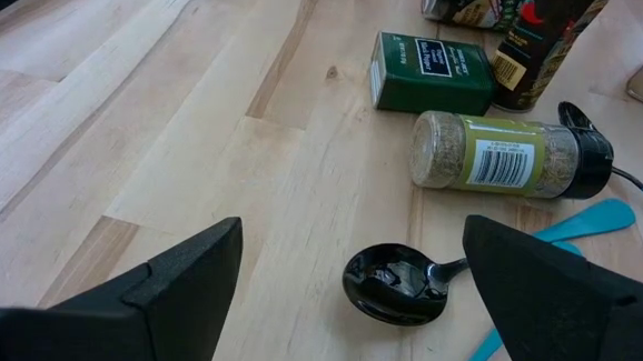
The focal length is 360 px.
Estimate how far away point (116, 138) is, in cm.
22.4
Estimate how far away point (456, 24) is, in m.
0.350
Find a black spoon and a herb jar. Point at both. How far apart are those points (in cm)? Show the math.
Black spoon: at (396, 282), depth ≈ 16.0 cm
Herb jar: at (507, 157), depth ≈ 19.4 cm
Difference in the image plane ≈ 8.8 cm
Depth difference = 19.4 - 16.0 = 3.4 cm
Total distance = √(difference in the image plane² + depth difference²) = √(8.8² + 3.4²) = 9.4 cm
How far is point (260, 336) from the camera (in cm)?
16.3
